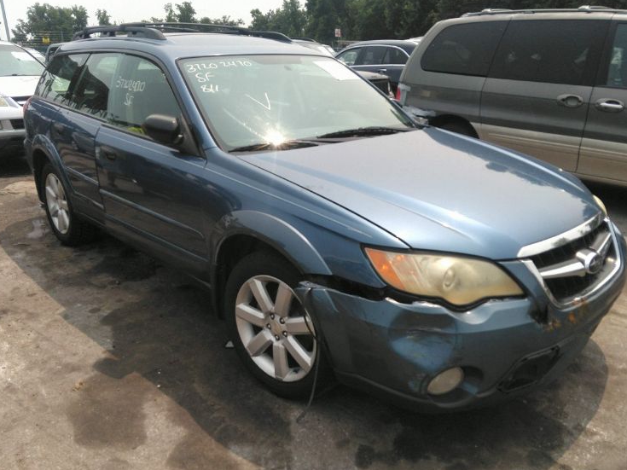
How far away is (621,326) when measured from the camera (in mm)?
3226

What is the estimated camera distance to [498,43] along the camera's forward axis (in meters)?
5.66

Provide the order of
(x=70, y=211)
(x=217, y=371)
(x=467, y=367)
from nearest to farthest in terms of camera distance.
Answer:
1. (x=467, y=367)
2. (x=217, y=371)
3. (x=70, y=211)

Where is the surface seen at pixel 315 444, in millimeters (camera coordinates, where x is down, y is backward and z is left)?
(881, -2346, -8)

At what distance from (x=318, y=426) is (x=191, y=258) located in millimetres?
1136

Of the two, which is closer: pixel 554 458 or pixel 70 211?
pixel 554 458

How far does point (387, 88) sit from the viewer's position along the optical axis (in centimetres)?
764

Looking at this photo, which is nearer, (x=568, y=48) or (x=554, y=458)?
(x=554, y=458)

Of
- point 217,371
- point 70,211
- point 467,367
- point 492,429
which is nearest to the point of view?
point 467,367

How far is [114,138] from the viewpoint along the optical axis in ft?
11.6

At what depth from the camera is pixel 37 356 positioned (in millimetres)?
3099

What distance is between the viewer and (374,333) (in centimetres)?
206

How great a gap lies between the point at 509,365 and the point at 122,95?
2877mm

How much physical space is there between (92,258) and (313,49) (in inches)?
93.4

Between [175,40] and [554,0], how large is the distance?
35971mm

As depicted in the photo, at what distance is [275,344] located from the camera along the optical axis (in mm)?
2536

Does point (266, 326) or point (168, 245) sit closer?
point (266, 326)

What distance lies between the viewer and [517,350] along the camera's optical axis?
2021 millimetres

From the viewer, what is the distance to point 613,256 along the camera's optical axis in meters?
2.57

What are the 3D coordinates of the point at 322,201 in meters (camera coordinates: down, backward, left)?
(-0.14, -2.31, -0.04)

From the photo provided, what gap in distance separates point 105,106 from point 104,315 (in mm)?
1396

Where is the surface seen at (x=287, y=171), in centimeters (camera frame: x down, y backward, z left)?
(-29, -257, 12)

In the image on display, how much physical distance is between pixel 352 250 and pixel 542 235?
77 cm
